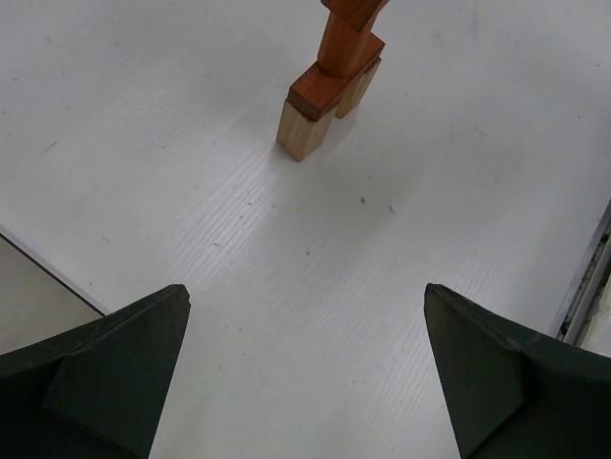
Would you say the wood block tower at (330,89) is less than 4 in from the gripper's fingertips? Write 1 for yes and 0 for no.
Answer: 0
